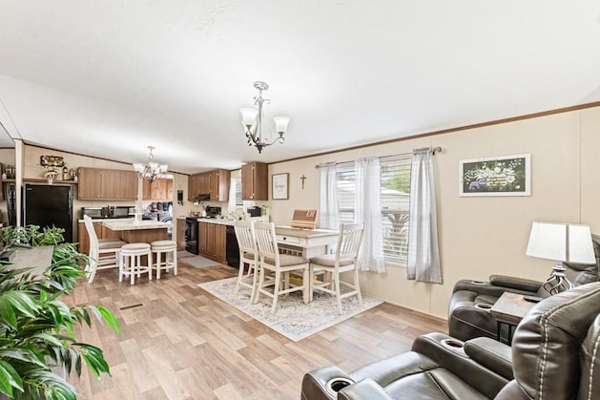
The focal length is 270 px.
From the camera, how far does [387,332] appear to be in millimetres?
2816

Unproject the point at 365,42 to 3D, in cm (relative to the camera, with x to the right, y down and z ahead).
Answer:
(42, -99, 172)

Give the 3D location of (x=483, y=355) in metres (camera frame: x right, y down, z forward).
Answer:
(0.90, 0.76, 1.34)

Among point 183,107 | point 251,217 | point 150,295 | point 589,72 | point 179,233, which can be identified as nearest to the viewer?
point 589,72

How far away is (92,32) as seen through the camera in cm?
183

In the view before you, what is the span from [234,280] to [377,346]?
2745 millimetres

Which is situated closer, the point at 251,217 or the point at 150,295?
the point at 150,295

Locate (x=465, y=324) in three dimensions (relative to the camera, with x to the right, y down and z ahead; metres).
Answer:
(1.25, 0.94, 2.07)

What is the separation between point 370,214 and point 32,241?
385 centimetres

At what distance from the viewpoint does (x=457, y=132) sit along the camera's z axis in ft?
10.1

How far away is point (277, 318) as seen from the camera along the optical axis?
3.09 m

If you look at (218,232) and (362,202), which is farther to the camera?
(218,232)

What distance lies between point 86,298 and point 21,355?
12.7 feet

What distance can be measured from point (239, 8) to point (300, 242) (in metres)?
2.66

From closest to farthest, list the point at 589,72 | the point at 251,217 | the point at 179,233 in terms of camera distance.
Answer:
the point at 589,72 < the point at 251,217 < the point at 179,233

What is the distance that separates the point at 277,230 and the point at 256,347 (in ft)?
5.79

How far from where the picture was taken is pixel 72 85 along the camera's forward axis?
2.76 meters

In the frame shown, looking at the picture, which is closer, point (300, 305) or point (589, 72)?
point (589, 72)

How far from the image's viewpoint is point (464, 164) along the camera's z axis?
3.03m

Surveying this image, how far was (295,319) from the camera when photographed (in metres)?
3.09

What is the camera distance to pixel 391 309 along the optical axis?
3436 millimetres

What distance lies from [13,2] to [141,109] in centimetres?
172

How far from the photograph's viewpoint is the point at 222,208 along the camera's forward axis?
23.5 feet
